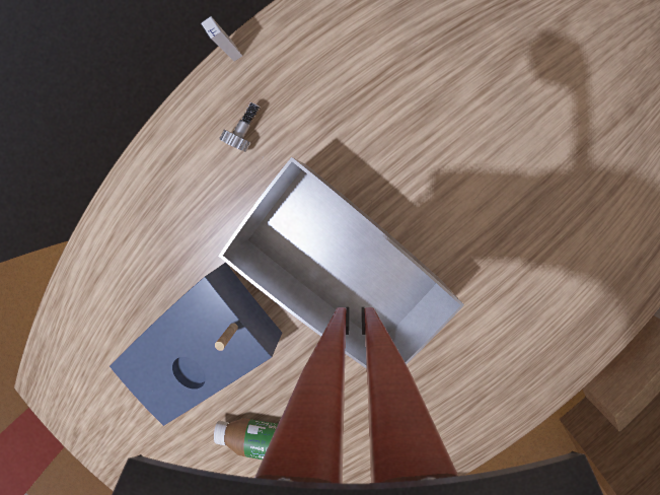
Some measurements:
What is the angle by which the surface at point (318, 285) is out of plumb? 90 deg
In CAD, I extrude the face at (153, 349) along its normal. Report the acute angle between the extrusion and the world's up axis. 0 deg
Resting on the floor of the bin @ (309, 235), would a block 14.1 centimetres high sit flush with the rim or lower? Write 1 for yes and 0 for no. 0
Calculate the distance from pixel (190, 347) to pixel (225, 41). 27.9 centimetres
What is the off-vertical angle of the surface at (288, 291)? 0 deg
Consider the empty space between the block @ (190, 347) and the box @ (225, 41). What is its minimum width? 20.1 centimetres
